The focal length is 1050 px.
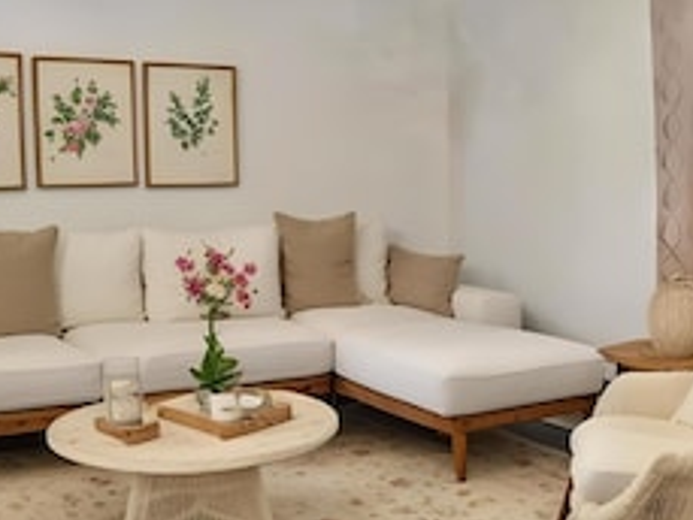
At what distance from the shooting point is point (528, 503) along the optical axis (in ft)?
11.5

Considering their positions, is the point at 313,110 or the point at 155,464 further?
the point at 313,110

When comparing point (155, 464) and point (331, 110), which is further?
point (331, 110)

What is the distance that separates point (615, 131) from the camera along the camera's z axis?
4750 millimetres

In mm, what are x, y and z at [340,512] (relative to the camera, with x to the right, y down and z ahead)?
(-6, 802, 3495)

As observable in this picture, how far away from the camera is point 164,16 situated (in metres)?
5.39

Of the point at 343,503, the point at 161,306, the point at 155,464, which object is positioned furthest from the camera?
the point at 161,306

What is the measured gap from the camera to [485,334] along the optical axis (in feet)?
14.2

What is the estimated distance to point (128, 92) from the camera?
5339 mm

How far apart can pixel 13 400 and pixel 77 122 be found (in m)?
1.63

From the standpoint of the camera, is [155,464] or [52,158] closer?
[155,464]

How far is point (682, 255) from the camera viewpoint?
4296 mm

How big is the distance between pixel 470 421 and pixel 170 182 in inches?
91.9

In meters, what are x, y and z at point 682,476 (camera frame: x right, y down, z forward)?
(0.72, 0.46, 2.24)

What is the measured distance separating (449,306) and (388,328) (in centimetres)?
60

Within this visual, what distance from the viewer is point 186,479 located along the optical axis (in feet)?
10.1

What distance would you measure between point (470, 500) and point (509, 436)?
864mm

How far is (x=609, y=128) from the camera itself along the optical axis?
4.79 metres

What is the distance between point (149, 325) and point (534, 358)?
182cm

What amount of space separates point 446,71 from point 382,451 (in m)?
2.63

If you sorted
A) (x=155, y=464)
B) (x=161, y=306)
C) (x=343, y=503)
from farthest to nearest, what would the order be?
(x=161, y=306), (x=343, y=503), (x=155, y=464)

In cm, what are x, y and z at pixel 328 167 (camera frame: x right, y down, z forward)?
(-9, -52, 582)

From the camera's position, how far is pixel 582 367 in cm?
399
